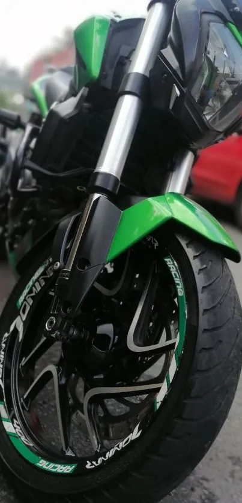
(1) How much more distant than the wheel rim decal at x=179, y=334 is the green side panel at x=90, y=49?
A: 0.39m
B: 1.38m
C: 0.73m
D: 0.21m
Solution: A
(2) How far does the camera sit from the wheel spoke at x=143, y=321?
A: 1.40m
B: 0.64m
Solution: A
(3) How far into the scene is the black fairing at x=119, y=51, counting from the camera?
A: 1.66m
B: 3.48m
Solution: A
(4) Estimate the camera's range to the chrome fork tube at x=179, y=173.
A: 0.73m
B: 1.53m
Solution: B
